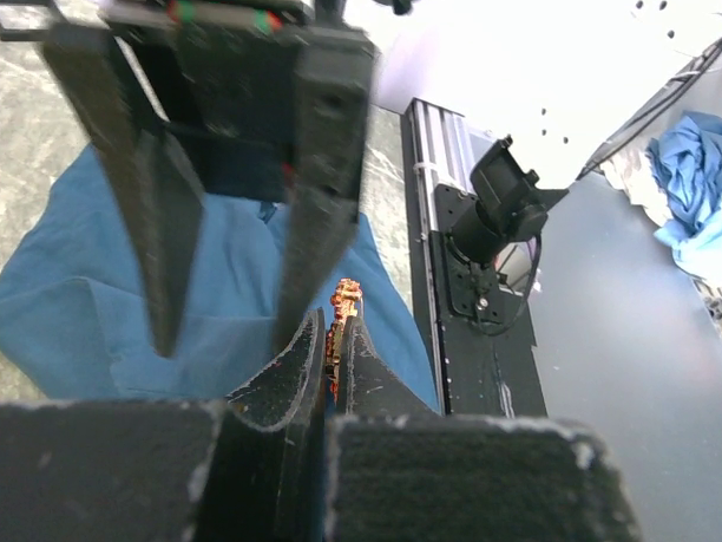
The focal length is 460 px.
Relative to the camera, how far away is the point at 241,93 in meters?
0.153

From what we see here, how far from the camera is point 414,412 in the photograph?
7.6 cm

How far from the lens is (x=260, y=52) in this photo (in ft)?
0.448

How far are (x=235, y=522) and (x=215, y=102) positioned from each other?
14.5 cm

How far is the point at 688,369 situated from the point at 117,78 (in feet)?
2.378

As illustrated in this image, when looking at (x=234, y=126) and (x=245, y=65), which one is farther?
(x=234, y=126)

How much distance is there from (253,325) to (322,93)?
284 millimetres

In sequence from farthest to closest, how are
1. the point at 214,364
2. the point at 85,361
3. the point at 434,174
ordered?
the point at 434,174, the point at 214,364, the point at 85,361

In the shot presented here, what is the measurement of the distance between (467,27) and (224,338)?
0.535 m

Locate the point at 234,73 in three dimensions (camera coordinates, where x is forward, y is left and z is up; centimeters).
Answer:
(14.5, 4.0, 6.2)

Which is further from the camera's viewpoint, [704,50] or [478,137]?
[478,137]

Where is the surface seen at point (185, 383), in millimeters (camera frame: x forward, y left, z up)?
(339, 130, -83)

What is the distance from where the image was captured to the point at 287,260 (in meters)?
0.167

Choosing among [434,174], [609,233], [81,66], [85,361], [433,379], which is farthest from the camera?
[609,233]

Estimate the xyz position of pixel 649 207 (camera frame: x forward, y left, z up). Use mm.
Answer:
(798, -501, 111)

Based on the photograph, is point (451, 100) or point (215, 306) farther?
point (451, 100)

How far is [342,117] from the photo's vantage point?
135 mm

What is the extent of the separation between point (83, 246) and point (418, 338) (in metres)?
0.305

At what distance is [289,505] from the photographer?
6.1 cm

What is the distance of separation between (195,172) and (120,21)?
0.068m

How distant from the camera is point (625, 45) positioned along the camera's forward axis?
0.349 meters

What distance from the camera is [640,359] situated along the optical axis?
1.912 feet

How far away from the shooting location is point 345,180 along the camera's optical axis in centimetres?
15.2
